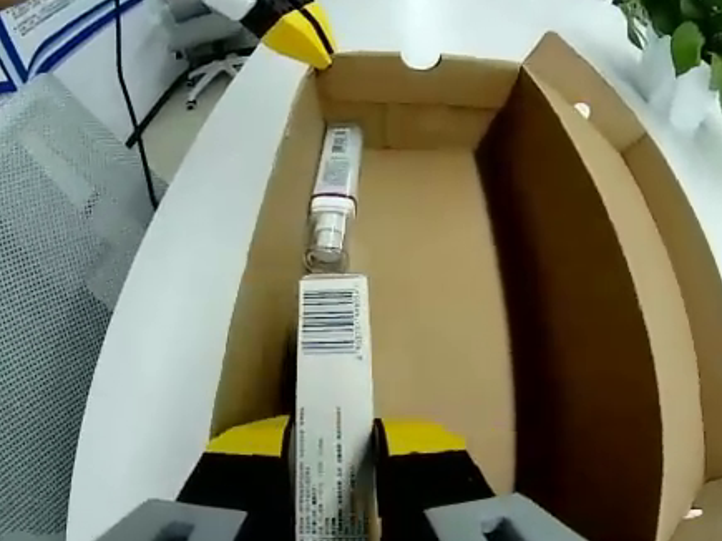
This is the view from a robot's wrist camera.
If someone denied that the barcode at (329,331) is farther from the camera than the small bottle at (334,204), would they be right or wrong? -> Right
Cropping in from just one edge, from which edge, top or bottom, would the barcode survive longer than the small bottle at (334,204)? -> Top
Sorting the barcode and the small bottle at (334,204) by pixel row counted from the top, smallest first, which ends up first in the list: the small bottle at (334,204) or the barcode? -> The small bottle
